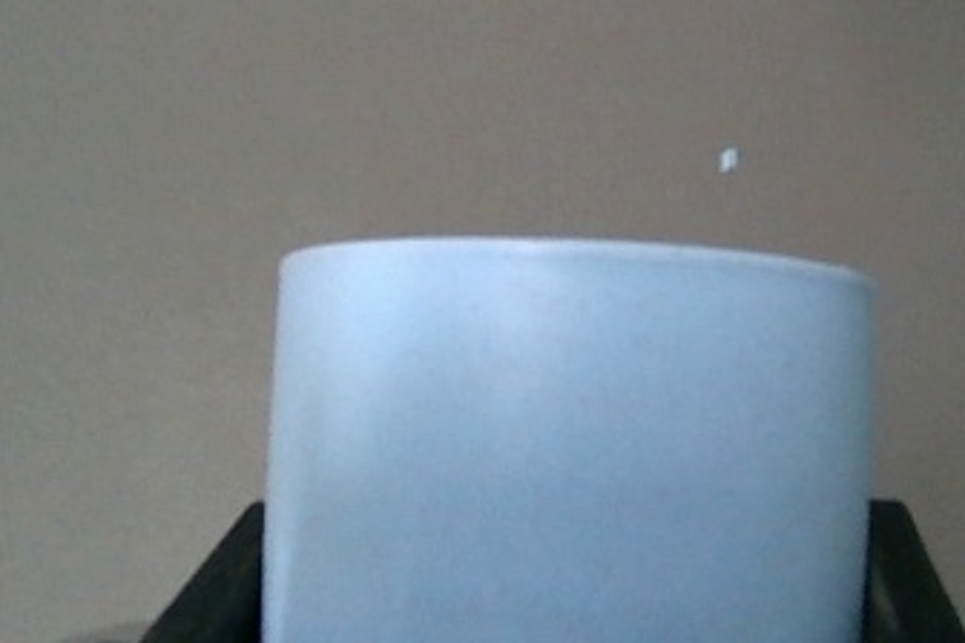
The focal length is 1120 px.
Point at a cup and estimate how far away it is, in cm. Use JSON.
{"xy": [567, 518], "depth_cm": 10.4}
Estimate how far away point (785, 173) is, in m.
0.43
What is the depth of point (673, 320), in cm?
10.6
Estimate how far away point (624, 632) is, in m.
0.10
